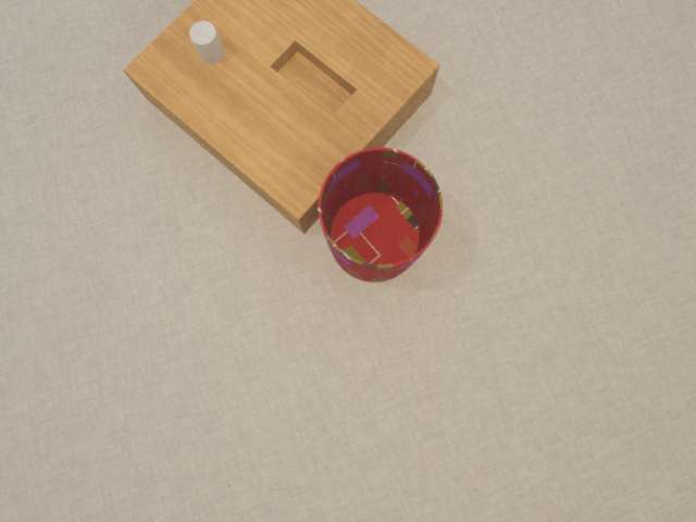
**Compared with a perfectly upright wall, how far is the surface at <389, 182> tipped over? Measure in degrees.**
2 degrees

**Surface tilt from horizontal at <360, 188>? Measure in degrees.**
87 degrees

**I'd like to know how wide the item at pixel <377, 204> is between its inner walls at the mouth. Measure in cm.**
7cm

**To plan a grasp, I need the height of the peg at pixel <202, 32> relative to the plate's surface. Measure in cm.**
2cm

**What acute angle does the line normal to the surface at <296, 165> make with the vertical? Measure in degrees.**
0 degrees

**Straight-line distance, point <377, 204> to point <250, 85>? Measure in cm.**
12cm

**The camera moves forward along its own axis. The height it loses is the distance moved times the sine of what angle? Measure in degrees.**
80 degrees

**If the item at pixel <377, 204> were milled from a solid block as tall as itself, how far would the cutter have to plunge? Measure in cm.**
7cm

